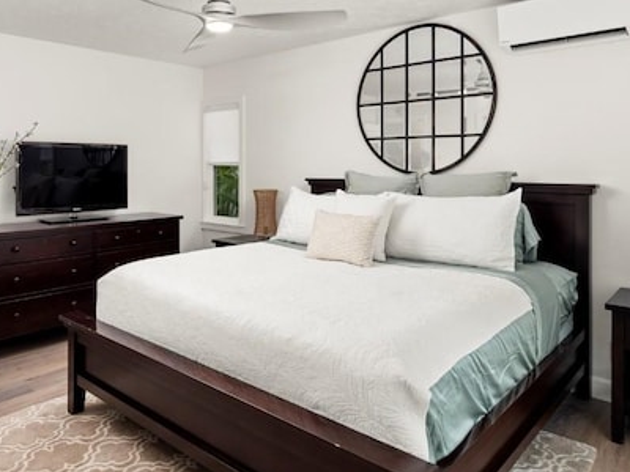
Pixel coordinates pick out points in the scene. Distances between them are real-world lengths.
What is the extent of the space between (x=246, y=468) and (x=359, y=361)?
2.32 feet

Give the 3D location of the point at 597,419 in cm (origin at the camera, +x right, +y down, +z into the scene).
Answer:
(157, 102, 305)

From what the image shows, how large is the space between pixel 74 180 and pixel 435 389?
3.85m

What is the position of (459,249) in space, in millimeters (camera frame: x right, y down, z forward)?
(801, 75, 3024)

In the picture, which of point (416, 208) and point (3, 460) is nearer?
point (3, 460)

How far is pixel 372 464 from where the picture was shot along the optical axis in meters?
1.57

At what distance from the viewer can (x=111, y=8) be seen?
11.7 ft

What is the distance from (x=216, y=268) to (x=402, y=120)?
2.02 m

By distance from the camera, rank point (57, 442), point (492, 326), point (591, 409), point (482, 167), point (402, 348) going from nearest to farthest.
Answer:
1. point (402, 348)
2. point (492, 326)
3. point (57, 442)
4. point (591, 409)
5. point (482, 167)

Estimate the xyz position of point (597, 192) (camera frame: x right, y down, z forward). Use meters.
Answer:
(1.70, -0.26, 3.31)

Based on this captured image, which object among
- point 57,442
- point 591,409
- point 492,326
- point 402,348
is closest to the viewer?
point 402,348

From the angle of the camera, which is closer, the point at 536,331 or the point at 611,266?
the point at 536,331

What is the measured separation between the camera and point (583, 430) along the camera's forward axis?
9.58 ft

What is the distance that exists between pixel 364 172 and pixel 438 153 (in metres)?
0.67

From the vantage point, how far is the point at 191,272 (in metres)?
2.75

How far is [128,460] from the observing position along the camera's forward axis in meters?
2.49

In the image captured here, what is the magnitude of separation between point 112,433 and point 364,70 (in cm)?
318

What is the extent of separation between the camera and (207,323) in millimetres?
2242

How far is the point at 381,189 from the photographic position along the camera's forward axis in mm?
3889

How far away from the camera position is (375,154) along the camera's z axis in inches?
169

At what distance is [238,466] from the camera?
2078 mm

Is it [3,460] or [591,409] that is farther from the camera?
[591,409]

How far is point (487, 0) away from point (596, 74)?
0.82m
